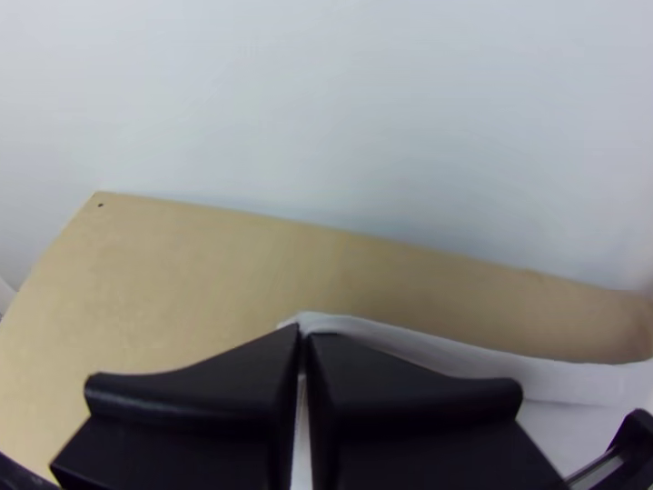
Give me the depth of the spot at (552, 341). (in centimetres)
About 28.7 cm
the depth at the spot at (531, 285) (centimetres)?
About 35.3 cm
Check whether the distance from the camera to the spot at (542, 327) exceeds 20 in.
No
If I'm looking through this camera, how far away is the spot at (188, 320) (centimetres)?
About 22.1 cm
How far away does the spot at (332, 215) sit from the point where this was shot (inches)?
About 14.0 in
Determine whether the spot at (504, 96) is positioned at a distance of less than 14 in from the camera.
Yes
